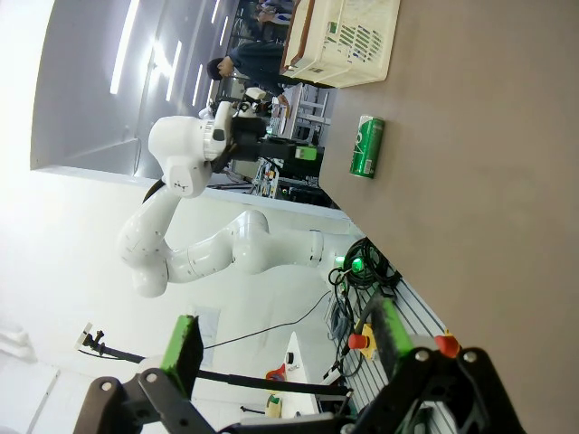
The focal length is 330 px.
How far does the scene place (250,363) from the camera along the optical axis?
2.15m

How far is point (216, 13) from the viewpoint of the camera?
5052 mm

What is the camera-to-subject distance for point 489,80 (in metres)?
0.35

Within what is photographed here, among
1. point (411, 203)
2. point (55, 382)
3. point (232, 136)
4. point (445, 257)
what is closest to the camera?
point (445, 257)

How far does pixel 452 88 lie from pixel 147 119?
3890mm

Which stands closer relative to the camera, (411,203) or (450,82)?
(450,82)

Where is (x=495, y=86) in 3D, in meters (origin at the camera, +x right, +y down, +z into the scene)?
(0.267, -0.177, 0.337)

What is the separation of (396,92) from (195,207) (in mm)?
1397

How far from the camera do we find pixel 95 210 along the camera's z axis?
5.637ft

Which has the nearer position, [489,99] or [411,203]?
[489,99]

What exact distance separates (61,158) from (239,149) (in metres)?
2.10

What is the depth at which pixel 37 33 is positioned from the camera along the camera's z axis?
129.1 centimetres

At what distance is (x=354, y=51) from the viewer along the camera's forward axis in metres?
0.64

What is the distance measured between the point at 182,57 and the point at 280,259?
4.43 m

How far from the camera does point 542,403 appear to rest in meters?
0.20

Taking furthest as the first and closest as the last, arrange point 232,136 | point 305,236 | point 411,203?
point 305,236 > point 232,136 > point 411,203

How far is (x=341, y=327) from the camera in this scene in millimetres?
1014

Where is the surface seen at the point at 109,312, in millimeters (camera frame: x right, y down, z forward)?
(-1219, 606, 1921)

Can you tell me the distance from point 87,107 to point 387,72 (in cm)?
250.3

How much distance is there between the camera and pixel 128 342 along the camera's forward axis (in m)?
2.00

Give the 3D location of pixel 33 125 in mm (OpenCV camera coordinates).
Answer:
(-1586, -605, 1509)

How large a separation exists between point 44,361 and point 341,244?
2.67 meters

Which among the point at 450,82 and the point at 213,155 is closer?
the point at 450,82
